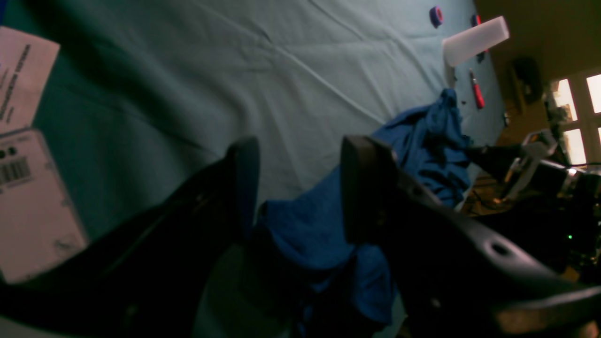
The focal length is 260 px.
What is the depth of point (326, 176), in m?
0.320
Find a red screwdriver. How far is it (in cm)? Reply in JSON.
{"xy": [474, 82], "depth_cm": 85.1}
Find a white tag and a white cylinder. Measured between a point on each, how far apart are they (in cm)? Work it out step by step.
White tag: at (28, 52), depth ≈ 16.0 cm
White cylinder: at (476, 39), depth ≈ 67.3 cm
Difference in the image plane ≈ 69.2 cm
Depth difference = 67.3 - 16.0 = 51.3 cm
Total distance = sqrt(difference in the image plane^2 + depth difference^2) = sqrt(69.2^2 + 51.3^2) = 86.1 cm
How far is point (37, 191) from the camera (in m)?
0.149
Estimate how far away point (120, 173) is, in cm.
18.3
